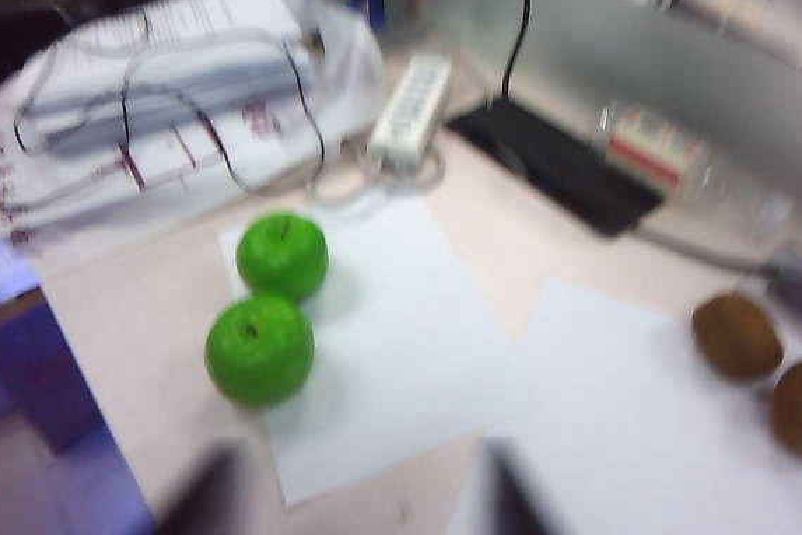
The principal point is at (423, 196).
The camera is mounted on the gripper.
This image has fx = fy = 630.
How many millimetres is the green apple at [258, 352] from the camera along each axis? The axes are x right, y up, z backward; give signed x, y, z.
(-119, -112, -460)
Along the camera axes (x right, y up, z backward), how far is the kiwi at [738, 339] from the camera in each direction? Give signed values in millimetres.
(243, -110, -495)
